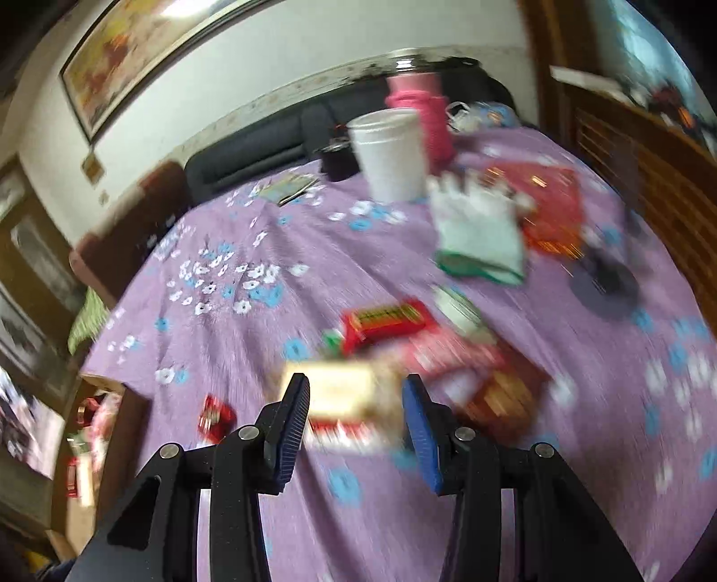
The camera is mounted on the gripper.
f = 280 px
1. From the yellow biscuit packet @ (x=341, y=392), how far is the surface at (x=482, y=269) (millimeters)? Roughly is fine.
142 mm
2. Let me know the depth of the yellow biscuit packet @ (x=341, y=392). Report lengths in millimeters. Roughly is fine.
156 mm
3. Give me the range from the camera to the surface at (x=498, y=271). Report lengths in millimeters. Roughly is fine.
194 mm
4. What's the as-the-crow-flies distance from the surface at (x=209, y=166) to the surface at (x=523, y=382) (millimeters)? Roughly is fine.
1712 mm
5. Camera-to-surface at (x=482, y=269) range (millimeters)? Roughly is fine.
199 mm
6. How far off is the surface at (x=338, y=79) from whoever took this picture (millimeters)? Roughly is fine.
1085 mm
